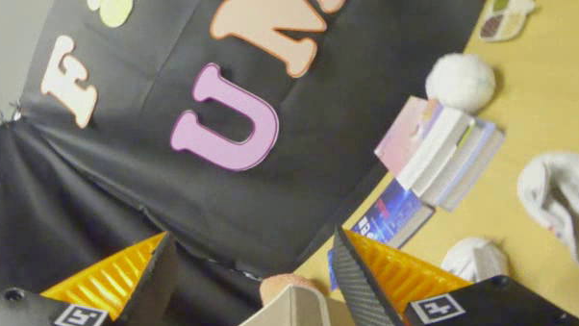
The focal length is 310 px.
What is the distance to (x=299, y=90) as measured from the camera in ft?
2.776

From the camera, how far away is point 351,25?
30.08 inches

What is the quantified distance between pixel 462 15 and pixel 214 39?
2.376 feet

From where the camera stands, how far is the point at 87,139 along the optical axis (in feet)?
3.218

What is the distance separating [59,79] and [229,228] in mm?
884

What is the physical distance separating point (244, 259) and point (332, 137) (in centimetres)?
55.0

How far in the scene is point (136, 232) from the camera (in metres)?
0.950

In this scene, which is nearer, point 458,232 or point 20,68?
point 458,232

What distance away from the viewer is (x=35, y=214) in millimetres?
802

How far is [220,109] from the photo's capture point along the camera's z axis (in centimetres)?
88.8

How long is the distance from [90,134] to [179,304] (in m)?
0.739

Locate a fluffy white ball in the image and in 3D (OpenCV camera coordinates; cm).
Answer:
[461, 81], at (31.7, -15.3, 49.5)

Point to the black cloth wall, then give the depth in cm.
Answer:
(132, 206), 101.2 cm

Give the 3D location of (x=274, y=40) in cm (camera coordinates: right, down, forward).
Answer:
(-3.6, -38.0, 80.0)

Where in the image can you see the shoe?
(472, 262)

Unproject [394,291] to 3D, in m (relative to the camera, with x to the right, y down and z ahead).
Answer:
(0.036, 0.051, 0.095)

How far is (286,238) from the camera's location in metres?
1.011

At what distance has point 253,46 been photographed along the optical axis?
811 millimetres

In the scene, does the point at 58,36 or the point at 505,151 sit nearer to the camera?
the point at 505,151

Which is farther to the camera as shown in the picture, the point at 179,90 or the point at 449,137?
the point at 179,90
